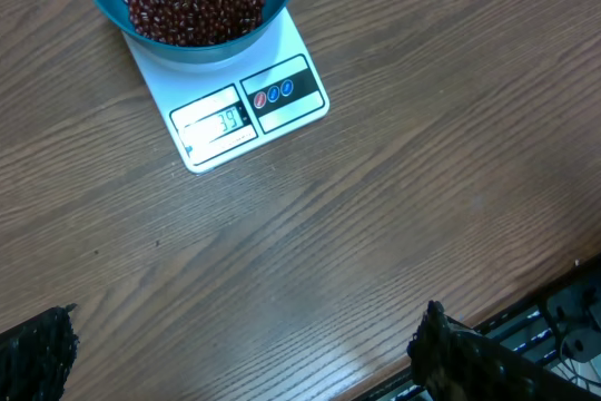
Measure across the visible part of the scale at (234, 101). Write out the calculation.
Physical span ≈ 15.2 cm
Edges: (157, 106), (301, 39)
Apparent span = √((301 − 157)² + (106 − 39)²) = 159 px
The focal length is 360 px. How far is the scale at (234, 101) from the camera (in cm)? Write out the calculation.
Depth = focal length × physical span ÷ apparent span = 360 × 15.2 ÷ 159 = 34.4 cm
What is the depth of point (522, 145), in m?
0.38
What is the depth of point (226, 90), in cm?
33.9
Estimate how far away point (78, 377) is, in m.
0.33
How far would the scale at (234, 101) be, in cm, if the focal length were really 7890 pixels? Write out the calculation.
Depth = focal length × physical span ÷ apparent span = 7890 × 15.2 ÷ 159 = 754.3 cm
